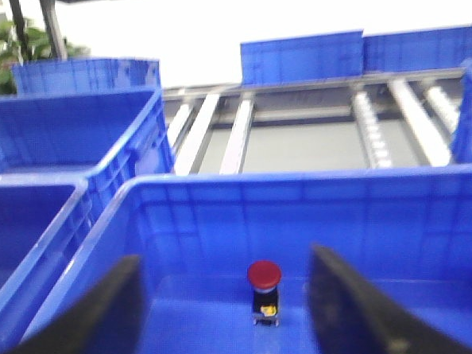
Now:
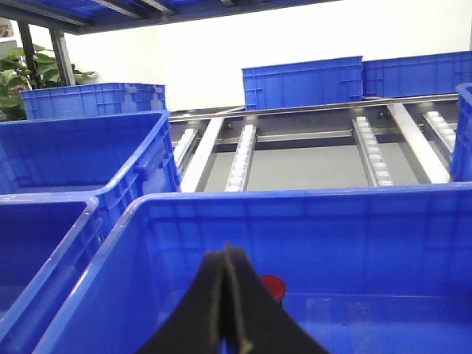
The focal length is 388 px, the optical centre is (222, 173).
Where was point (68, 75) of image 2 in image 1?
[60, 50]
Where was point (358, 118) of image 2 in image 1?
[358, 96]
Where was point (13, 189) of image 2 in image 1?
[2, 170]
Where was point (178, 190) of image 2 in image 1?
[172, 171]
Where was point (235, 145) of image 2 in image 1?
[231, 123]
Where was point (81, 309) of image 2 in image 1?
[69, 298]
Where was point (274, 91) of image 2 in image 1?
[272, 67]
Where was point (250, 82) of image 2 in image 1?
[248, 57]
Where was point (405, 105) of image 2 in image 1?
[406, 83]
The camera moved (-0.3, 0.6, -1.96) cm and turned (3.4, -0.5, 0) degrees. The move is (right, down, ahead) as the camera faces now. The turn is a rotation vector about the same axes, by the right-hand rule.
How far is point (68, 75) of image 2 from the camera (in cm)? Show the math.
Same point in image 1: (60, 50)
Lens distortion: small
With the camera's turn undone = (60, 50) rotated by (-3.4, 0.5, 0) degrees = (67, 75)
Parallax in x = 67 - 68 = -1 px, too small to triangulate
Depth ≈ 210.7 cm
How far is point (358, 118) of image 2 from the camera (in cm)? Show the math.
Same point in image 1: (358, 96)
Lens distortion: small
With the camera's turn undone = (358, 96) rotated by (-3.4, 0.5, 0) degrees = (360, 119)
Parallax in x = 360 - 358 = 2 px, too small to triangulate
Depth ≈ 101.8 cm
